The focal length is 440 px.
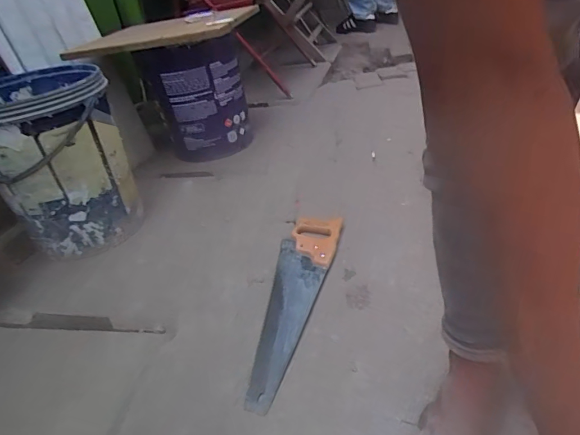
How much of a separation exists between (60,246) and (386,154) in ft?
2.828

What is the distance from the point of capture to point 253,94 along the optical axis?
171.9cm

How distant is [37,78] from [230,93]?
1.599 feet

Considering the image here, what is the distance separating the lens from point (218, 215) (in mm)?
1111

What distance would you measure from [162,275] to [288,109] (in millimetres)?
982

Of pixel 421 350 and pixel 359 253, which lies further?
pixel 359 253

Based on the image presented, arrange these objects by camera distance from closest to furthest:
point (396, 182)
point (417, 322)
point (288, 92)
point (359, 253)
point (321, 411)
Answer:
point (321, 411) < point (417, 322) < point (359, 253) < point (396, 182) < point (288, 92)

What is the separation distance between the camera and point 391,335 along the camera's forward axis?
74.0cm

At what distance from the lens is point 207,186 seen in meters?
1.263

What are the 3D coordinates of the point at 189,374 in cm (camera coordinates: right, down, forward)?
(-15.9, 25.0, 71.4)

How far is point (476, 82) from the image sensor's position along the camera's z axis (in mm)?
256

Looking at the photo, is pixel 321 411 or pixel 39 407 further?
pixel 39 407

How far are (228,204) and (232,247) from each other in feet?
0.658

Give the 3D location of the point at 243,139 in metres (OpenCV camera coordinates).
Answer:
(-0.146, -0.244, 1.399)

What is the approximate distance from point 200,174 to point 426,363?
873 mm

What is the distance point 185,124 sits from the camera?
1289mm

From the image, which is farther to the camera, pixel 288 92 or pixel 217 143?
pixel 288 92

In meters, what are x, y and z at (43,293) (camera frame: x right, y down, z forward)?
(-0.527, 0.162, 0.976)

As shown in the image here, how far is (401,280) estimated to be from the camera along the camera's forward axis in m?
0.848

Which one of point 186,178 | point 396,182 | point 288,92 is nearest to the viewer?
point 396,182

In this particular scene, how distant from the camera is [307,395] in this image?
0.657m

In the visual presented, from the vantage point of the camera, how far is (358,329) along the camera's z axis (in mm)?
763

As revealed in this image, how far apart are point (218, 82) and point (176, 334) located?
763 mm
